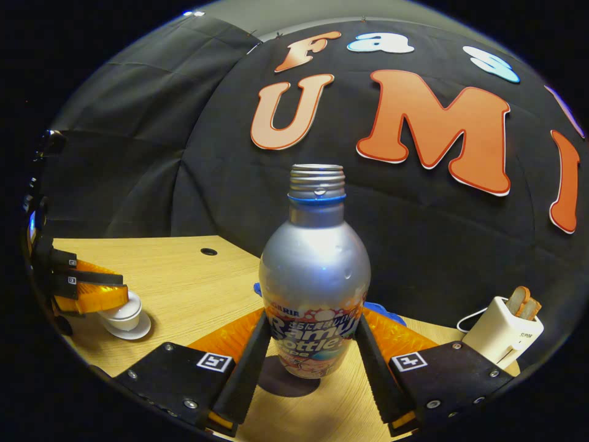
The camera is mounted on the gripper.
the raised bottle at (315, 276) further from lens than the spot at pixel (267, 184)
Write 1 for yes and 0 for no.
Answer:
0
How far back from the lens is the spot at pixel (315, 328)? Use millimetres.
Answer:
The estimated depth of the spot at pixel (315, 328) from the camera is 87 millimetres.
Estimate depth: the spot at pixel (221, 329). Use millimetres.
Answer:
The estimated depth of the spot at pixel (221, 329) from the camera is 103 millimetres.
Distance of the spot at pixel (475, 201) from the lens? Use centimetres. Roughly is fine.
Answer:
The range from the camera to the spot at pixel (475, 201) is 27 centimetres.
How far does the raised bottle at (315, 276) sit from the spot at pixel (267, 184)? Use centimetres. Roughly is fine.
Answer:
The vector from the spot at pixel (267, 184) to the raised bottle at (315, 276) has a length of 52 centimetres.
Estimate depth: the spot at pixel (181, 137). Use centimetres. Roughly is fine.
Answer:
From the lens, the spot at pixel (181, 137) is about 69 centimetres away.
